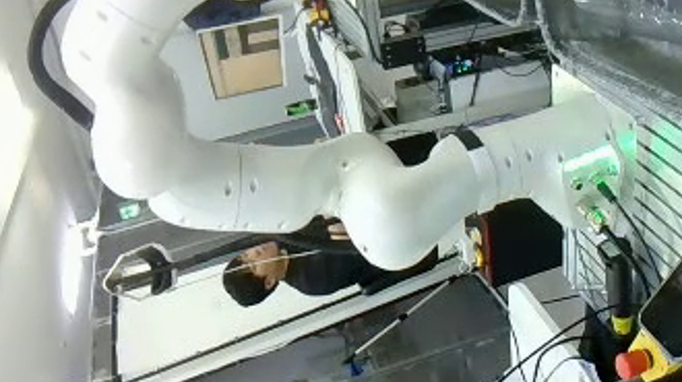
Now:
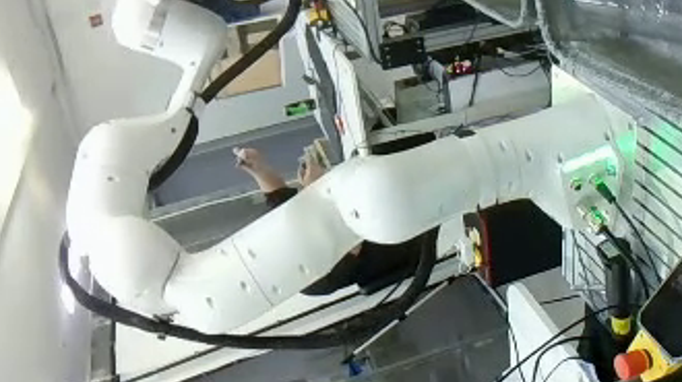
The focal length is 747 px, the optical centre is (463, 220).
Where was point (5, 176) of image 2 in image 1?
[5, 177]
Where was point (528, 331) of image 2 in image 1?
[529, 330]
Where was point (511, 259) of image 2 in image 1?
[512, 258]
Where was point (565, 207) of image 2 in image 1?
[565, 206]
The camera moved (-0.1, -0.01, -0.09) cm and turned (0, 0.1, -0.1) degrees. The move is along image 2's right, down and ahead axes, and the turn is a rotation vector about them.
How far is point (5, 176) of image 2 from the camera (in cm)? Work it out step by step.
In image 1: (5, 177)
Lens distortion: too large to triangulate
Estimated depth ≈ 345.2 cm
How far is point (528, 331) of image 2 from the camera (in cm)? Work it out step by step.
In image 1: (529, 330)
Lens distortion: small
Corrected for the turn = (529, 330) rotated by (0, -0.1, 0.1) degrees = (527, 330)
Shift in x = 527 - 528 = -1 px, too small to triangulate
Estimated depth ≈ 129.8 cm
